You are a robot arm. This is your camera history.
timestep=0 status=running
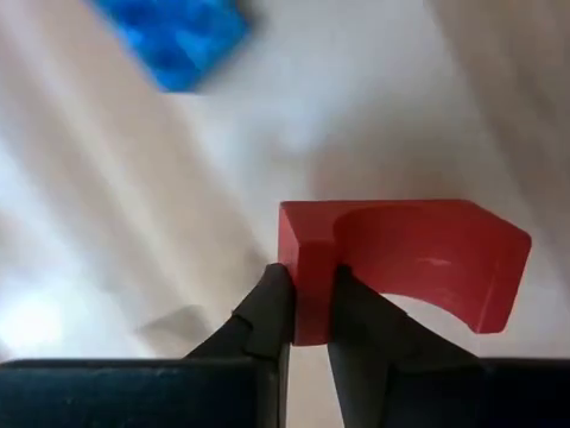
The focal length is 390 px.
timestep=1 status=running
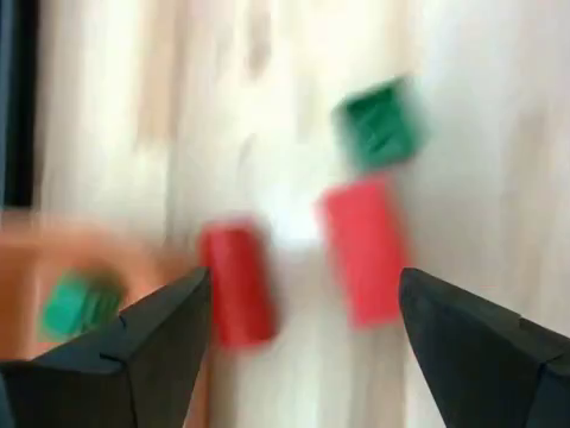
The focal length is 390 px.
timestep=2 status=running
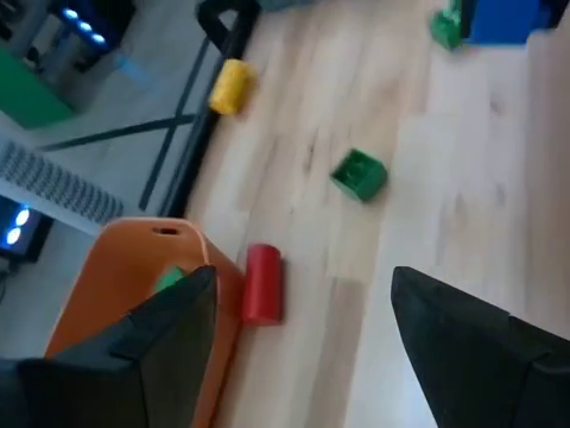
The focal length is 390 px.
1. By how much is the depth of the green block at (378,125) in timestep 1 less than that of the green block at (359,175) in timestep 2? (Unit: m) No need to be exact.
0.13 m
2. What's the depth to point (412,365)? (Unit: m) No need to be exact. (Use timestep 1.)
0.19 m
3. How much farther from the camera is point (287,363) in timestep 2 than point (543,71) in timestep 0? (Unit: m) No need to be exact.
0.17 m
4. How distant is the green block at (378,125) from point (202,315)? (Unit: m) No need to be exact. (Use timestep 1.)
0.12 m
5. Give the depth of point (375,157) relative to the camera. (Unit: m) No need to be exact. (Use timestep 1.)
0.18 m
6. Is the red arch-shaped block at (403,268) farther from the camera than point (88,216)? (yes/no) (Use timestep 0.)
no
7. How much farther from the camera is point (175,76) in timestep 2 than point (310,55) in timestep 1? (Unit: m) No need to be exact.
2.28 m
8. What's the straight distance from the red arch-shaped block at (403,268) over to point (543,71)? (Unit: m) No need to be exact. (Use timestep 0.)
0.07 m
